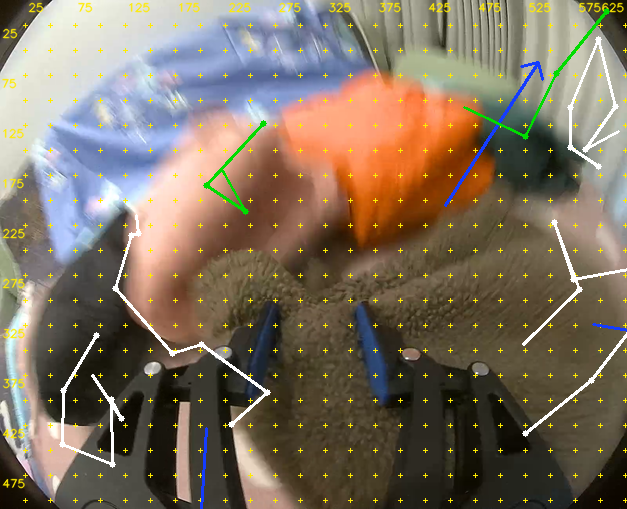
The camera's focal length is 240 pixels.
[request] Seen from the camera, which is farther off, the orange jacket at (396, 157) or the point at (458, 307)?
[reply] the orange jacket at (396, 157)
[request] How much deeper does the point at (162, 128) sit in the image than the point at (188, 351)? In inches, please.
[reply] 17 inches
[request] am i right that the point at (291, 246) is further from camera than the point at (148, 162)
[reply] no
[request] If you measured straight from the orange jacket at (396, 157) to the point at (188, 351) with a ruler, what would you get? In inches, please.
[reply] 11 inches
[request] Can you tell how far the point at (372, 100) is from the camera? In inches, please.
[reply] 11 inches
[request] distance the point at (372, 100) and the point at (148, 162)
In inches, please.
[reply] 29 inches
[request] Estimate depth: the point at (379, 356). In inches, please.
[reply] 3 inches
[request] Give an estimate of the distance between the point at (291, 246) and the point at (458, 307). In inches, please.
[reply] 5 inches
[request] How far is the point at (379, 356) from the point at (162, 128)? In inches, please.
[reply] 35 inches
